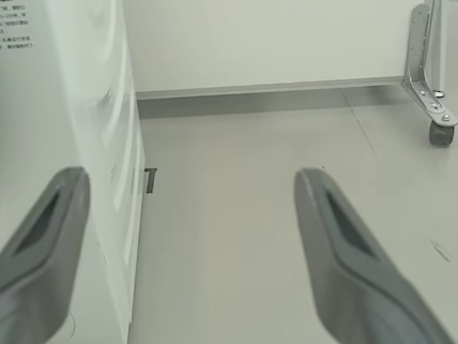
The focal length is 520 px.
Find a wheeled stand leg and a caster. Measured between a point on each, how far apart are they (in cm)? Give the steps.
Wheeled stand leg: pixel (421, 19), depth ≈ 100.8 cm
Caster: pixel (440, 132), depth ≈ 96.9 cm
Offset across the image ≈ 22.2 cm
Depth offset = 100.8 − 96.9 = 3.9 cm
Total distance = √(offset across the image² + depth offset²) = √(22.2² + 3.9²) = 22.5 cm
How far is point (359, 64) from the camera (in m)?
1.06
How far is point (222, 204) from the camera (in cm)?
91.0
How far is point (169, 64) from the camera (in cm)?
106.5
